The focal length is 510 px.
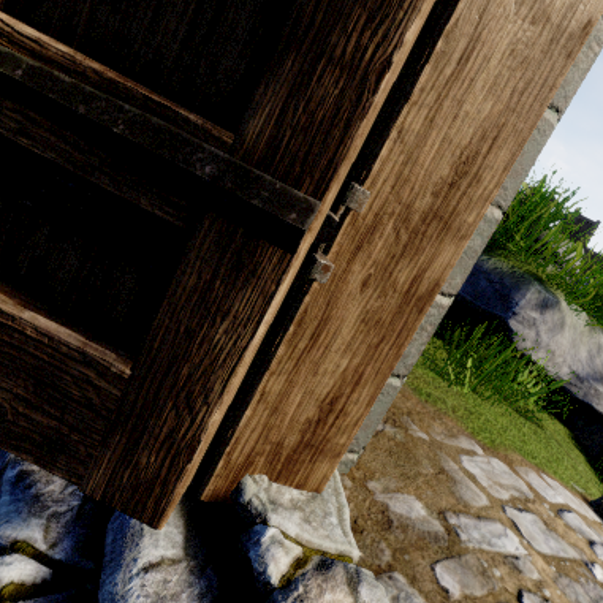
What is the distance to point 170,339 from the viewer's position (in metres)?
1.15

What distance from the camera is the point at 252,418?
58.3 inches

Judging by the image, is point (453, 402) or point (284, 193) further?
point (453, 402)

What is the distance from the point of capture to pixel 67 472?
1.27m

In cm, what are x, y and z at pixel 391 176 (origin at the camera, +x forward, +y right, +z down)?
(127, 23, -32)

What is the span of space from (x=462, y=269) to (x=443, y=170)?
1.80 ft

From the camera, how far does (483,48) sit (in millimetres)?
1192

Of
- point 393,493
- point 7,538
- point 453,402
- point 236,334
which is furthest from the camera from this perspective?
point 453,402

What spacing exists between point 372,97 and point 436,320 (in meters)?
1.05

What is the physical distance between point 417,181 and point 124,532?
124 centimetres

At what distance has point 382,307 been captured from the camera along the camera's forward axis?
4.77ft

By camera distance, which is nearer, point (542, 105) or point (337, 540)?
point (542, 105)

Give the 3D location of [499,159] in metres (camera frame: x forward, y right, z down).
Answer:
(1.35, 0.55, -0.40)

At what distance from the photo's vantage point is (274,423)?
1.52 metres

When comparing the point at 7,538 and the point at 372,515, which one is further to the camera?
the point at 372,515

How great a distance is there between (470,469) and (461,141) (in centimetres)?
179

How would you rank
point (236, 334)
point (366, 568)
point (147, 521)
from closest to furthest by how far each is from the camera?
point (236, 334) < point (147, 521) < point (366, 568)

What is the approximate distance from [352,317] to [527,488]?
1.82 m

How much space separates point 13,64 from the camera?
40.6 inches

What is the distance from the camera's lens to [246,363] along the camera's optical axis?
45.0 inches

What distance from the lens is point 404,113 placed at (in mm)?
1203

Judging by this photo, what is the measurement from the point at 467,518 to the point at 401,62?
1801mm

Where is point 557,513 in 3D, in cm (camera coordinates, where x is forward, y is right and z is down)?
(253, 129, 106)
